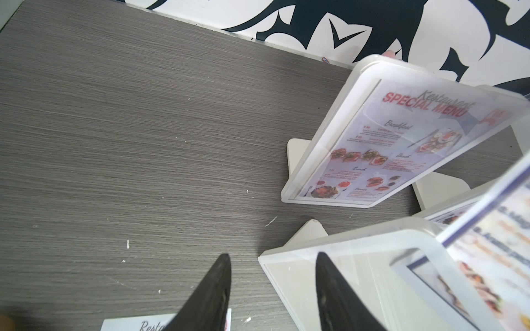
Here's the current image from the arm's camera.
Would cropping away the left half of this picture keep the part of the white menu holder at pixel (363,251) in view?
yes

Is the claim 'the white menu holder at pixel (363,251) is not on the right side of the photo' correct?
no

